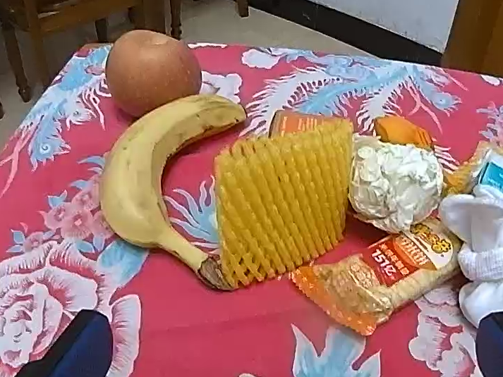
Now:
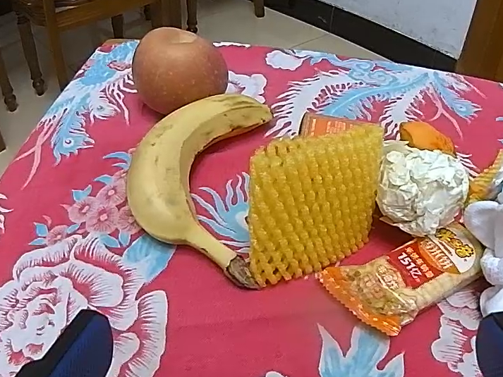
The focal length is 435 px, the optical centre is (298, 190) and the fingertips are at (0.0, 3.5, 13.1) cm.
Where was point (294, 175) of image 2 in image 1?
[260, 174]
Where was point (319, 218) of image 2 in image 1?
[289, 217]
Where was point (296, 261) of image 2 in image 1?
[268, 262]
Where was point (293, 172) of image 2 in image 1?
[259, 171]
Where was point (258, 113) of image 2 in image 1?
[232, 113]
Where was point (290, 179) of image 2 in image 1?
[256, 178]
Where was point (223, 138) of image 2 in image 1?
[196, 139]
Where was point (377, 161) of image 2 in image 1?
[348, 157]
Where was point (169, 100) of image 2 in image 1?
[142, 103]
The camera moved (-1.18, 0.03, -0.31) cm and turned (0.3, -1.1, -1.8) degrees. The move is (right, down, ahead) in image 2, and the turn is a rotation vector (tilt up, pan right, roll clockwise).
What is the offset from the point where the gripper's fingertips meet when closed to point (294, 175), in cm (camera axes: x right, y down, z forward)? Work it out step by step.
In image 1: (260, 174)
Lens distortion: small
Corrected for the turn = (260, 174) rotated by (-0.3, 1.1, 1.8) degrees = (269, 175)
Shift in x = 269 - 294 = -25 px
Pixels from centre = 269 - 298 = -29 px
Depth = (focal length * move right - pixels from centre * move ahead) / shift = (435 * (-1.18) - (-29) * (-0.31)) / (-25) = (-513.3 - 8.99) / (-25) = -522.29 / (-25) = 20.9 cm
Right of the camera = (x - centre x) * depth / focal length = (294 - 298) * 20.9 / 435 = -0.2 cm
Down from the camera = (y - centre y) * depth / focal length = (175 - 190) * 20.9 / 435 = -0.7 cm
Offset = (right, down, depth) - fingertips = (-0.2, -0.7, 20.9) - (0.0, 3.5, 13.1) = (-0.2, -4.2, 7.8) cm
Would the fingertips close on that exact spot? no
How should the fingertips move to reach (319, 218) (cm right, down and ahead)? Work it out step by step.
In image 1: (289, 217)
Lens distortion: small
Corrected for the turn = (289, 217) rotated by (-0.3, 1.1, 1.8) degrees = (296, 219)
Shift in x = 296 - 319 = -23 px
Pixels from centre = 296 - 298 = -2 px
Depth = (focal length * move right - pixels from centre * move ahead) / shift = (435 * (-1.18) - (-2) * (-0.31)) / (-23) = (-513.3 - 0.62) / (-23) = -513.92 / (-23) = 22.3 cm
Right of the camera = (x - centre x) * depth / focal length = (319 - 298) * 22.3 / 435 = 1.1 cm
Down from the camera = (y - centre y) * depth / focal length = (218 - 190) * 22.3 / 435 = 1.4 cm
Offset = (right, down, depth) - fingertips = (1.1, 1.4, 22.3) - (0.0, 3.5, 13.1) = (1.1, -2.1, 9.2) cm
Would the fingertips close on that exact spot? no
